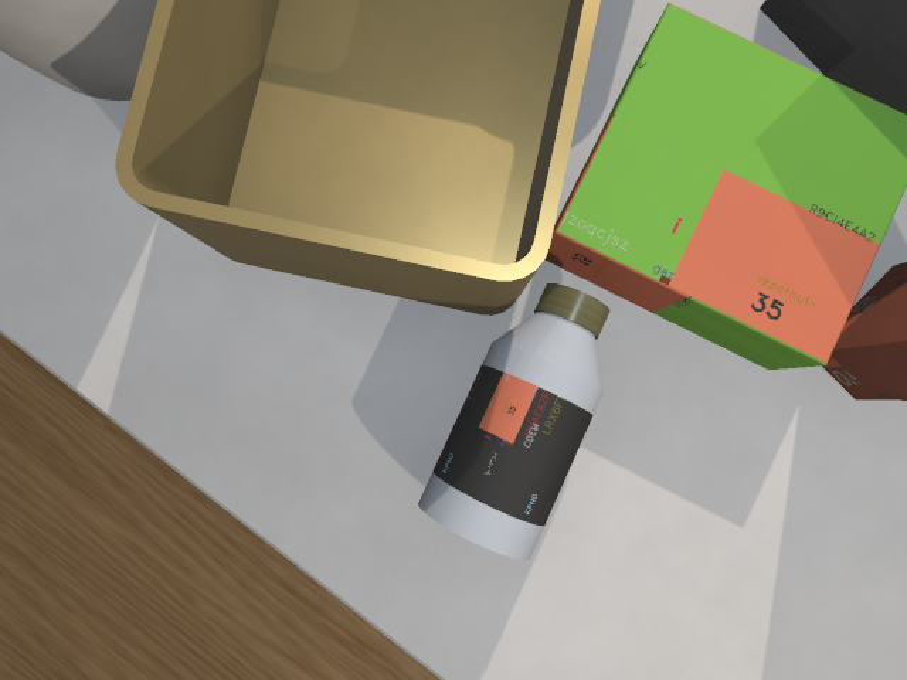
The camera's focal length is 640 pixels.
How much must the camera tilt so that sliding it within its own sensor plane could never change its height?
5 deg.
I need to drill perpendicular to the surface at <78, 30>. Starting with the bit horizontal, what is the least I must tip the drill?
2 deg.
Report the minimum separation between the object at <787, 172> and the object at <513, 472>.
0.6 inches.
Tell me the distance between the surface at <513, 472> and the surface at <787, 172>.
6.6 inches.
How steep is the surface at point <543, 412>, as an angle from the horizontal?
7 deg.
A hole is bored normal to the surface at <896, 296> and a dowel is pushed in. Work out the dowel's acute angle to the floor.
0 deg.
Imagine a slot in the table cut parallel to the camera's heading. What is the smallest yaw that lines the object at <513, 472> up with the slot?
23 deg.
